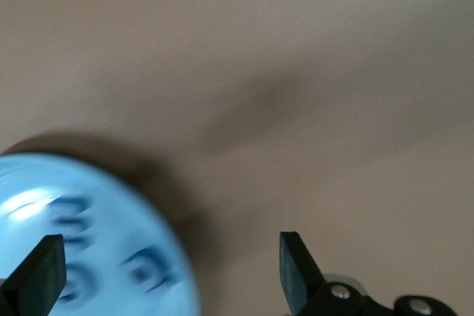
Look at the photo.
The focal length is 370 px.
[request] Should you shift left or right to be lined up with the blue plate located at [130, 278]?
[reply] Left.
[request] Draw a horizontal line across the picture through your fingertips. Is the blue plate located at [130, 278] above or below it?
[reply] Below.
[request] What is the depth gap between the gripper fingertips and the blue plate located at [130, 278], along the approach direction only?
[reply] 7.8 centimeters.
